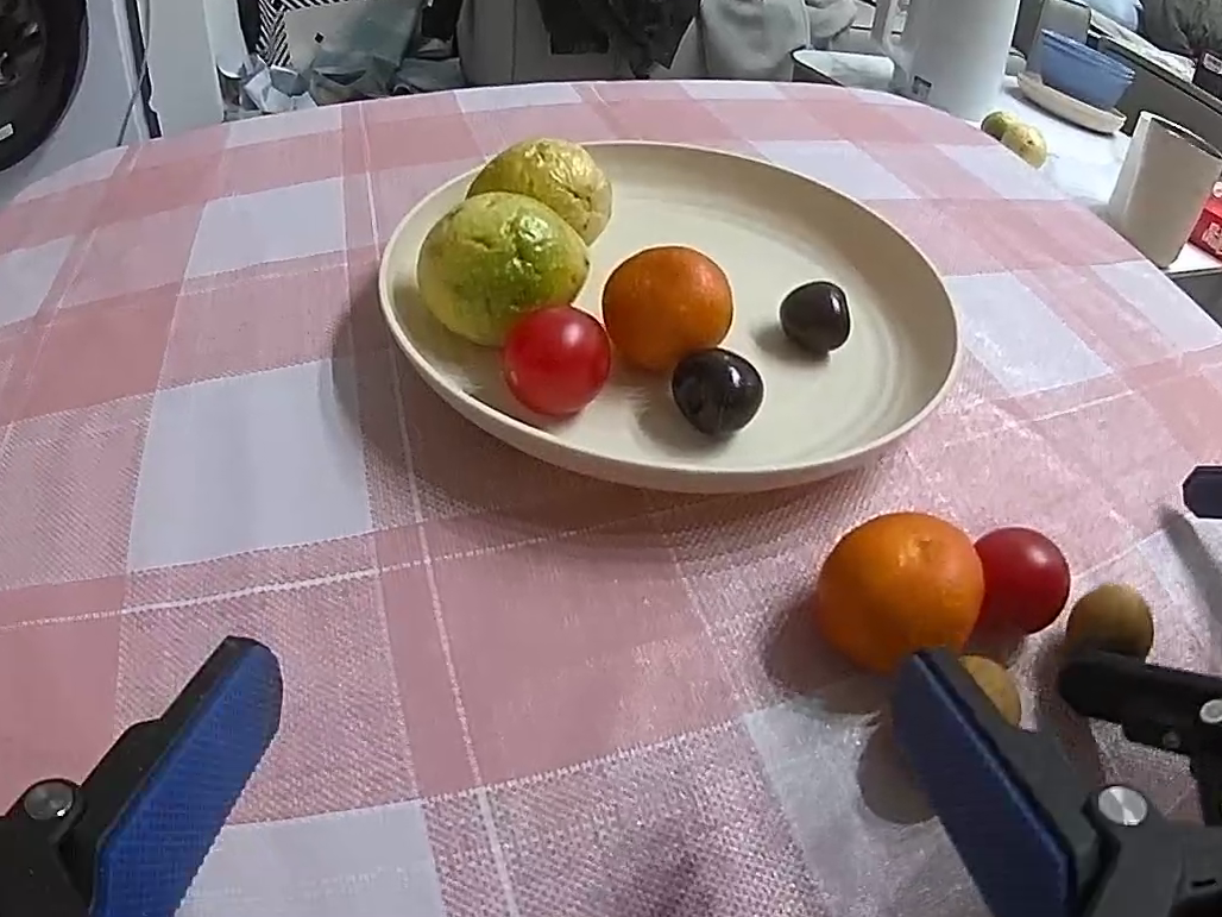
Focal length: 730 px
is the red tomato @ (554,355) thinner than 5 centimeters across
Reply YES or NO.
Answer: YES.
Identify the one closer to the camera: the paper roll or the red tomato @ (554,355). Tell me briefly.
Answer: Looks like the red tomato.
Which one is closer up, the cream plate @ (779,232) or the white electric kettle? Tell me briefly.
Answer: That's the cream plate.
